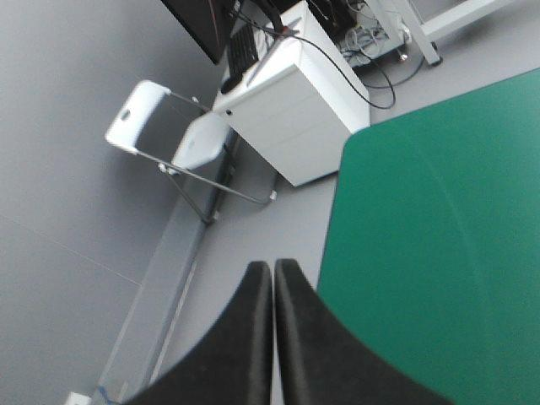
How far apart are point (184,360) and point (109,81) in real space, point to point?
(a) 94 centimetres
(b) 174 centimetres
(b) 174 centimetres
Guess how far point (109,81) is from the lens.
(a) 296 centimetres
(b) 165 centimetres
(b) 165 centimetres
depth check: point (295,135) beyond point (184,360)?
(a) Yes
(b) No
(a) Yes
